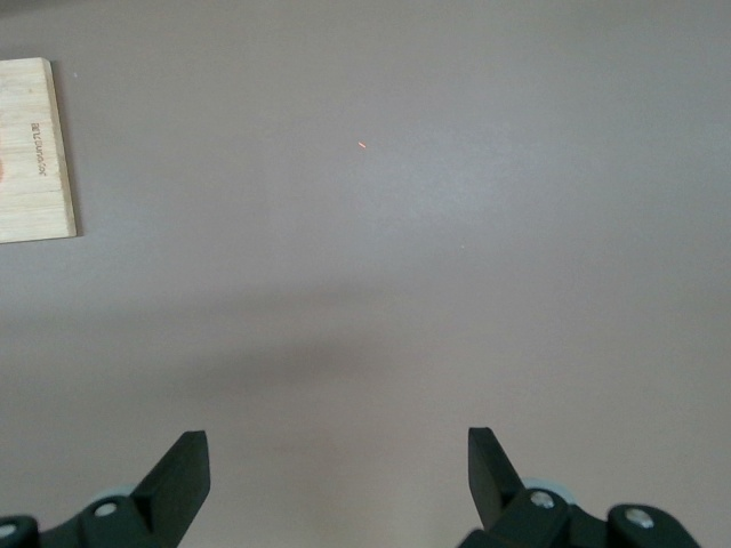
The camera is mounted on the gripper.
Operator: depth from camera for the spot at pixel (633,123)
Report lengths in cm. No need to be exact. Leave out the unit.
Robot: 60
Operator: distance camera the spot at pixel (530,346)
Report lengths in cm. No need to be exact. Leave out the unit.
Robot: 63
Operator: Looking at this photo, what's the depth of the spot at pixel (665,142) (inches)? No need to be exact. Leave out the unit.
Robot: 24
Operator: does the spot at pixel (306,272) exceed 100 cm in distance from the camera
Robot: No.
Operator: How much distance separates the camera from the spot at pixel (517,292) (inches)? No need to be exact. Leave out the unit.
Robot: 24
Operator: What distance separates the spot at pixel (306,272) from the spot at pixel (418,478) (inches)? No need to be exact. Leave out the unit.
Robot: 14
